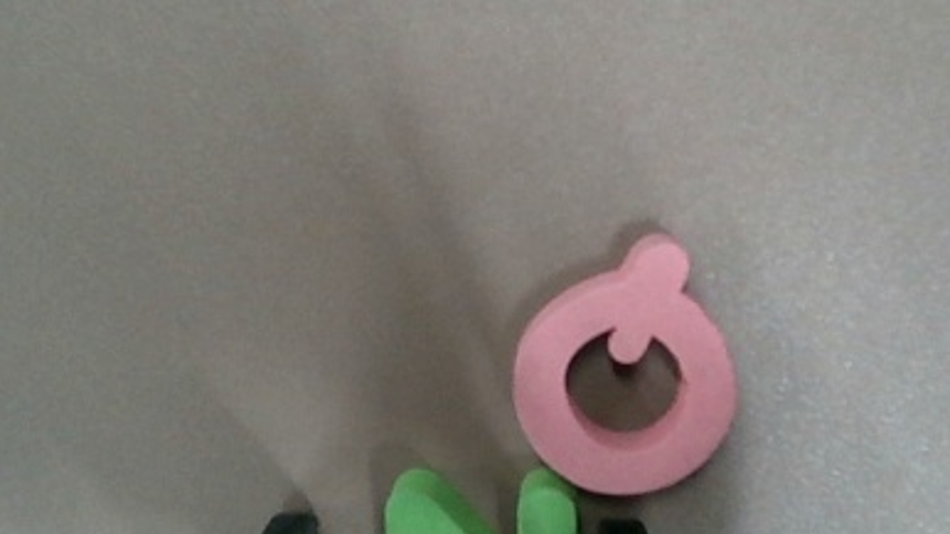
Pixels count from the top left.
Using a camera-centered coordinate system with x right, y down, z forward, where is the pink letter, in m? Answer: [0.017, 0.009, 0.137]
